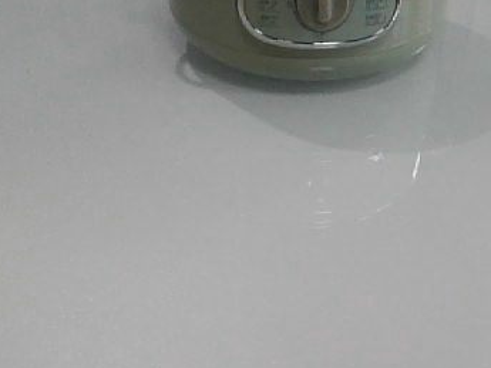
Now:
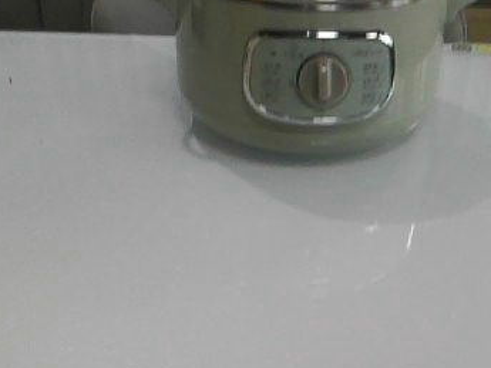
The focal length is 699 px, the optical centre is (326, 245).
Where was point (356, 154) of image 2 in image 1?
[359, 81]
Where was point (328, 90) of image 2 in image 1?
[328, 11]
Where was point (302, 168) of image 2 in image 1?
[302, 96]
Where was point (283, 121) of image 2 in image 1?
[282, 45]
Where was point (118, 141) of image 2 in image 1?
[110, 69]
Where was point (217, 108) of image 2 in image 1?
[211, 33]
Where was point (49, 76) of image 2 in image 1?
[35, 0]
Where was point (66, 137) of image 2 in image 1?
[55, 65]
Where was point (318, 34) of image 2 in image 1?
out of view
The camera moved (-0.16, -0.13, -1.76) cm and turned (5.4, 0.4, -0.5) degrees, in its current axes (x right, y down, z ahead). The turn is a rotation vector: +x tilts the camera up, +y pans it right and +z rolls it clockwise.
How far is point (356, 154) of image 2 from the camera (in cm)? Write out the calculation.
In image 1: (359, 81)
Lens distortion: small
With the camera's turn undone = (359, 81) rotated by (-5.4, -0.4, 0.5) degrees = (355, 150)
Parallax in y = 150 - 154 = -4 px, too small to triangulate
Depth: about 64.0 cm
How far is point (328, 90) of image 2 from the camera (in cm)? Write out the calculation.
In image 1: (328, 11)
Lens distortion: small
With the camera's turn undone = (328, 11) rotated by (-5.4, -0.4, 0.5) degrees = (325, 82)
Parallax in y = 82 - 90 = -8 px, too small to triangulate
Depth: about 54.9 cm
